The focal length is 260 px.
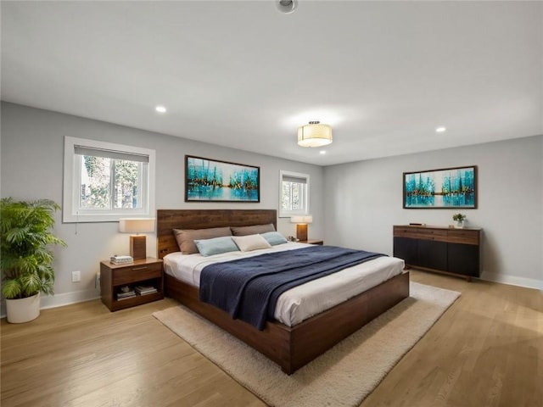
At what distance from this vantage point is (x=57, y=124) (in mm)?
3207

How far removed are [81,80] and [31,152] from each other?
1333 millimetres

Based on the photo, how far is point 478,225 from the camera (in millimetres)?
4625

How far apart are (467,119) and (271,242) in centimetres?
339

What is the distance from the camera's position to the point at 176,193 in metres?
4.24

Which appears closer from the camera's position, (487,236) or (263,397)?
(263,397)

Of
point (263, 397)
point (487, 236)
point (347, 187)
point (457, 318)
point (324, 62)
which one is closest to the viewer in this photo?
point (263, 397)

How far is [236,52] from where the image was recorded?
198cm

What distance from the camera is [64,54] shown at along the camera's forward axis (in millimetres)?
2020

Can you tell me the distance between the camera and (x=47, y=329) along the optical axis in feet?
8.68

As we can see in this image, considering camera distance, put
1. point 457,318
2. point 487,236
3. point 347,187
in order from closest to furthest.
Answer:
point 457,318, point 487,236, point 347,187

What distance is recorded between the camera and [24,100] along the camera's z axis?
2873mm

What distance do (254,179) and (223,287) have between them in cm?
308

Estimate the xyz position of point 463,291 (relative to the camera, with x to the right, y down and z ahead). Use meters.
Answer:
(2.91, 1.33, 3.92)

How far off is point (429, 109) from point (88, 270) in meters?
4.74

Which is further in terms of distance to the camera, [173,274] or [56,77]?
[173,274]

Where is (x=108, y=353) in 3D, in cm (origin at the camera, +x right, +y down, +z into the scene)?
(-143, 131, 226)

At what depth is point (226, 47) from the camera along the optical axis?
191cm

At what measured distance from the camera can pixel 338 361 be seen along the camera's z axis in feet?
7.04

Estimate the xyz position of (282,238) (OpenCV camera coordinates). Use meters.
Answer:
(0.20, 0.67, 4.90)

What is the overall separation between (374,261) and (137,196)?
3.52 m

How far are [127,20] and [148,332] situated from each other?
269 centimetres

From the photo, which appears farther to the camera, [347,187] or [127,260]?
[347,187]
